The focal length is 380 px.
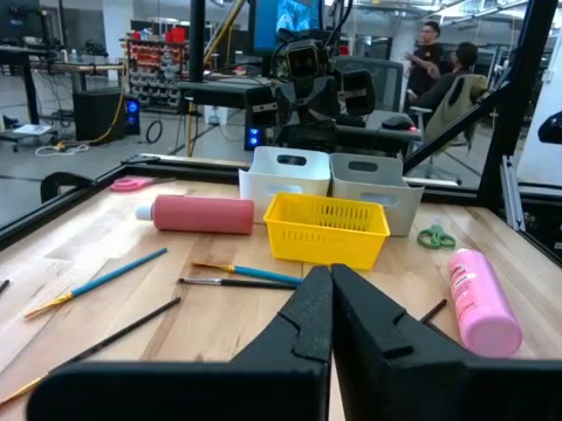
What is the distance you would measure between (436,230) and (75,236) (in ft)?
1.690

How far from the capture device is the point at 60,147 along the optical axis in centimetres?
351.2

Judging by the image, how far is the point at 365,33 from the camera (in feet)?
12.176

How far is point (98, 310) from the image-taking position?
35.8 cm

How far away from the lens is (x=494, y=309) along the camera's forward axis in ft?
1.052

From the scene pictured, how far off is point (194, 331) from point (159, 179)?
0.452 m

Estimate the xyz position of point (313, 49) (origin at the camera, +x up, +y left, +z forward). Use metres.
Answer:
(0.231, -0.046, 0.544)

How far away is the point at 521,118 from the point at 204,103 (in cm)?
88.2

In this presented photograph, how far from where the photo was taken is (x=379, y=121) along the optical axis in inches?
47.55

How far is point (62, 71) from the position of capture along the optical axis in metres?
3.718

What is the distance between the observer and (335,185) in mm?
546

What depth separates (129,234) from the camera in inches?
20.22

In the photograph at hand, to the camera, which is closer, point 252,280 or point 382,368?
point 382,368

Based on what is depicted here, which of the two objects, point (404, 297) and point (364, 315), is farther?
point (404, 297)

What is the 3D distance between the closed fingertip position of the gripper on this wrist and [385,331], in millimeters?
43

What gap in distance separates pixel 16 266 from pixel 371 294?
1.507 feet

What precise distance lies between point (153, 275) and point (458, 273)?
0.333m

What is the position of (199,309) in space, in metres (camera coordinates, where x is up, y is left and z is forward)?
(-0.097, 0.079, 0.372)

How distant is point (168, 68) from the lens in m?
4.253

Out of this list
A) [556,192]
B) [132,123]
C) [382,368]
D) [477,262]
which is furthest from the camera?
[132,123]

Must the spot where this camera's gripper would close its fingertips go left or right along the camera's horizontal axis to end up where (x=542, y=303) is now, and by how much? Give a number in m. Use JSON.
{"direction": "right", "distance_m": 0.285}

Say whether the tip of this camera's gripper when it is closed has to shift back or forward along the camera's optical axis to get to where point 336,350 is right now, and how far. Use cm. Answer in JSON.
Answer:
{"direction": "back", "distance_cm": 1.9}

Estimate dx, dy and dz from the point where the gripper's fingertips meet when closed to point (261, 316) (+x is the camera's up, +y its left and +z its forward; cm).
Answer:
(-8.3, 3.2, 25.9)

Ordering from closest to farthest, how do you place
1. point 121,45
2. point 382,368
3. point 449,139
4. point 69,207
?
point 382,368
point 69,207
point 449,139
point 121,45

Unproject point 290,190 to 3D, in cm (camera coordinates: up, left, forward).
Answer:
(2.9, -1.5, 54.3)

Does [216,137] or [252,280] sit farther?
[216,137]

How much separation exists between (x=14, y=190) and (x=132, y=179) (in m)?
2.459
